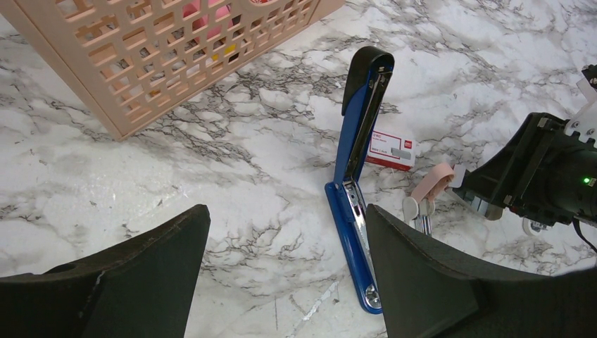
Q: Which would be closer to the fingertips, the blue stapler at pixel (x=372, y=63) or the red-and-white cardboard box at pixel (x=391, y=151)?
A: the blue stapler
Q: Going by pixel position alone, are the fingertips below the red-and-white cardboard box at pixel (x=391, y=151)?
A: yes
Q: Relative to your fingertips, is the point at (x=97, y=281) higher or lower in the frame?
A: lower
